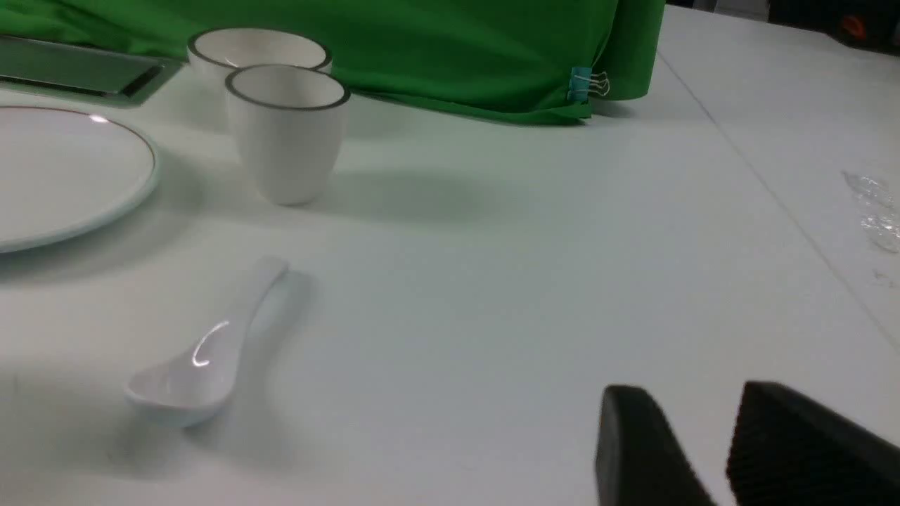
The width of the cup at x=301, y=139 is seven centimetres.
Of the spoon and the bowl, the camera is closer to the spoon.
